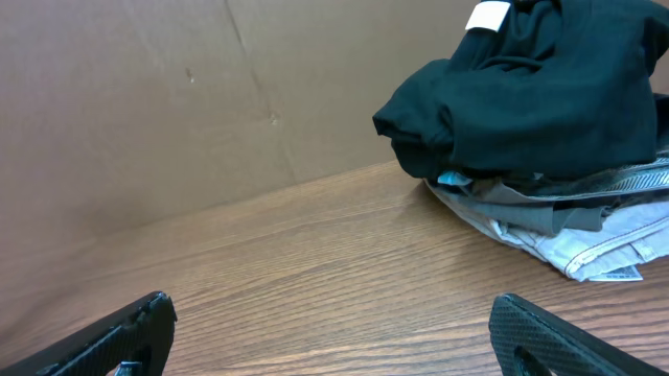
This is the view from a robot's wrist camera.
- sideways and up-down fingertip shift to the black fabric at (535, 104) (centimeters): right: 15.0, then up: 2.3
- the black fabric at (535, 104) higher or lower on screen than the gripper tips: higher
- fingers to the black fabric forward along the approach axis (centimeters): 18.1
